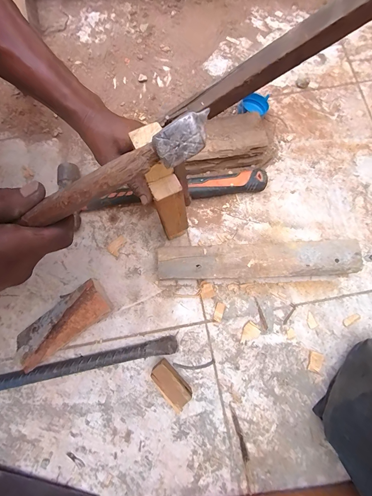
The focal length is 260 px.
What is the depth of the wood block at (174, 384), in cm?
39.5
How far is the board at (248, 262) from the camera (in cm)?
43.2
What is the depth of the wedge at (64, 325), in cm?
41.1
